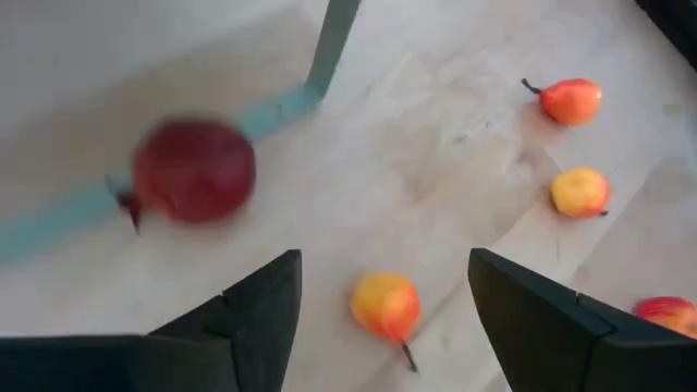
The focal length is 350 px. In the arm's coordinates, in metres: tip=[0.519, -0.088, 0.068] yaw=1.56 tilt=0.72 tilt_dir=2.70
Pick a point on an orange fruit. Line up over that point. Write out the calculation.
Orange fruit: pixel (386, 307)
Where the gripper would land: (325, 276)
Gap right in the picture ~ 0.020 m
Gap up in the picture ~ -0.014 m
Picture right, in the arm's axes = (cos(yaw), sin(yaw)) = (cos(1.56), sin(1.56)) = (0.011, 1.000)
Picture up, in the arm's axes = (-sin(yaw), cos(yaw)) = (-1.000, 0.011)
Move = gap right * picture right + gap up * picture up = 0.020 * (0.011, 1.000) + (-0.014) * (-1.000, 0.011) = (0.014, 0.020) m
Goal = tip + move = (0.519, -0.088) + (0.014, 0.020) = (0.533, -0.068) m
Distance to move = sqrt(0.014**2 + 0.020**2) = 0.024 m
Lined up to begin with (within 0.02 m)? 0.024 >= 0.02, so no
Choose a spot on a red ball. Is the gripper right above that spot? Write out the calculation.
Red ball: pixel (194, 171)
Where the gripper would land: (325, 276)
Gap right in the picture ~ -0.059 m
Gap up in the picture ~ 0.033 m
Picture right, in the arm's axes = (cos(yaw), sin(yaw)) = (cos(1.56), sin(1.56)) = (0.011, 1.000)
Picture up, in the arm's axes = (-sin(yaw), cos(yaw)) = (-1.000, 0.011)
Move = gap right * picture right + gap up * picture up = -0.059 * (0.011, 1.000) + 0.033 * (-1.000, 0.011) = (-0.034, -0.059) m
Goal = tip + move = (0.519, -0.088) + (-0.034, -0.059) = (0.485, -0.147) m
Distance to move = sqrt((-0.034)**2 + (-0.059)**2) = 0.068 m
Lined up (within 0.02 m)? 0.068 >= 0.02, so no
